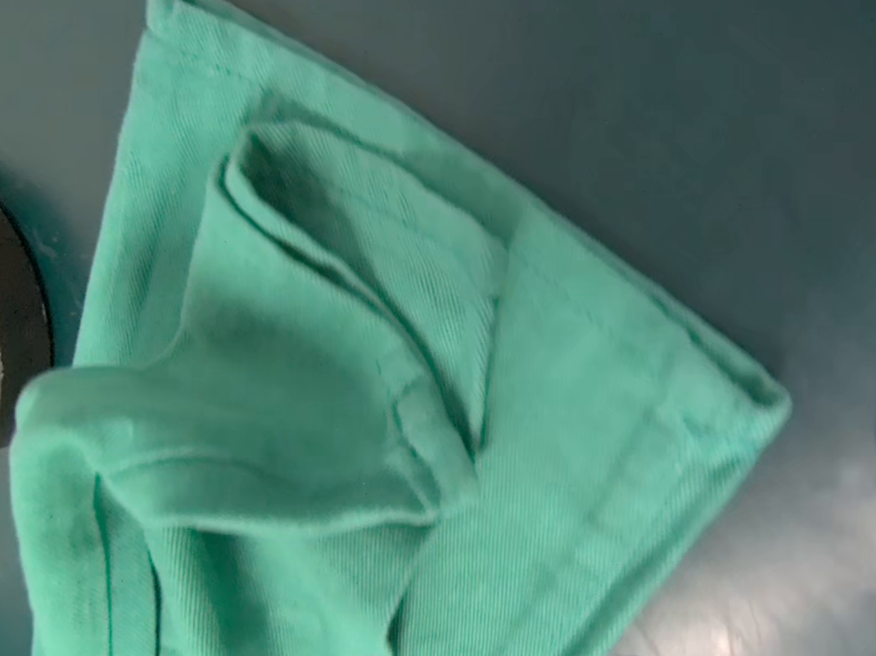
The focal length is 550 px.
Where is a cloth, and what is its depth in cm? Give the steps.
Pixel: (393, 436)
Opposite edges: (18, 413), (641, 605)
Apparent size = √((641 - 18)² + (605 - 413)²) = 652 px
Actual size ≈ 17.3 cm
Depth = focal length · actual size / apparent size = 550 · 17.3 / 652 = 14.6 cm
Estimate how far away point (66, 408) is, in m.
0.139
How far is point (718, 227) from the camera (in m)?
0.133
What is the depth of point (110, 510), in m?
0.170
